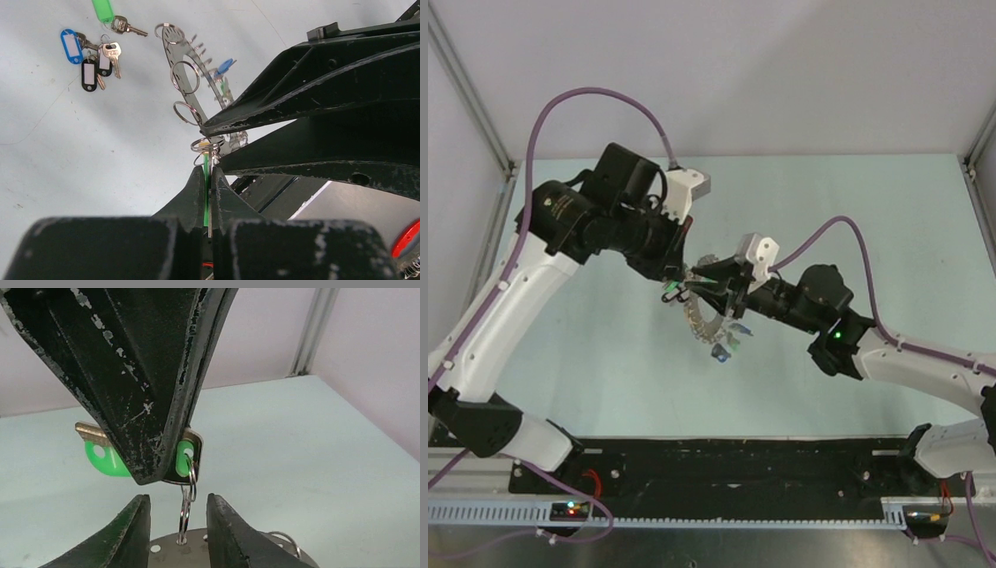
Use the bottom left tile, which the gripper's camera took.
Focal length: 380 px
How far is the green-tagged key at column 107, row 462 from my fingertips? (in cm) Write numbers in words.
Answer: Three centimetres.
